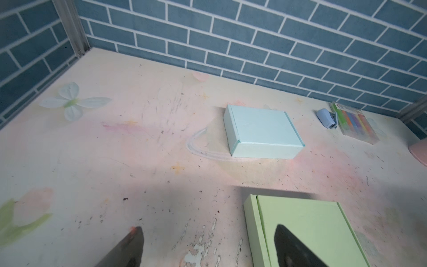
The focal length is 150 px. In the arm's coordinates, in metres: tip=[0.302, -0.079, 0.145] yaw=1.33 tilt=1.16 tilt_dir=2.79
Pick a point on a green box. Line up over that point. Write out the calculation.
Green box: at (307, 231)
Spot straight below the gripper: (181, 256)
Offset right in the image: about 0.169 m
Offset up in the image: about 0.025 m
Image right, in the arm's axes = (cos(yaw), sin(yaw)) = (cos(1.33), sin(1.33)) = (0.238, 0.971)
Image up, in the arm's axes = (-sin(yaw), cos(yaw)) = (-0.971, 0.238)
Move = offset right * image right + offset up * image up = 0.169 * (0.238, 0.971) + 0.025 * (-0.971, 0.238) = (0.016, 0.170) m
Goal = tip + move = (0.302, -0.079) + (0.016, 0.170) = (0.318, 0.091) m
Distance to move = sqrt(0.016^2 + 0.170^2) = 0.171 m
Already lined up (within 0.02 m)? 0.171 >= 0.02, so no
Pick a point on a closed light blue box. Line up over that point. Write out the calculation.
Closed light blue box: at (263, 129)
Spot straight below the gripper: (181, 256)
Offset right in the image: about 0.147 m
Offset up in the image: about 0.203 m
Image right, in the arm's axes = (cos(yaw), sin(yaw)) = (cos(1.33), sin(1.33)) = (0.238, 0.971)
Image up, in the arm's axes = (-sin(yaw), cos(yaw)) = (-0.971, 0.238)
Move = offset right * image right + offset up * image up = 0.147 * (0.238, 0.971) + 0.203 * (-0.971, 0.238) = (-0.162, 0.191) m
Goal = tip + move = (0.302, -0.079) + (-0.162, 0.191) = (0.140, 0.112) m
Distance to move = sqrt((-0.162)^2 + 0.191^2) = 0.250 m
Already lined up (within 0.02 m)? 0.250 >= 0.02, so no
